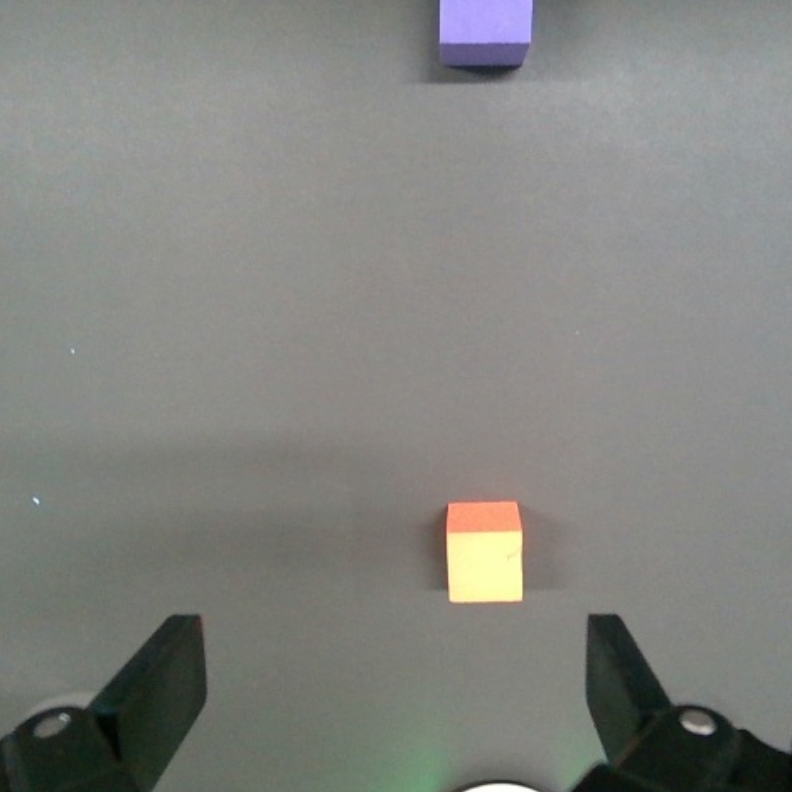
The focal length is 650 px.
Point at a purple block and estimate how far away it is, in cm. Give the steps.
Pixel: (482, 32)
Edges: (440, 33), (529, 33)
Size in the image = 529 - 440 = 89 px
Physical size ≈ 5.9 cm
Distance = focal length * physical size / size in the image = 650 * 5.9 / 89 = 43.1 cm
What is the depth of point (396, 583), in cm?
59.8
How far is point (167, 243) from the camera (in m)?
0.535
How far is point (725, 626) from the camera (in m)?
0.589
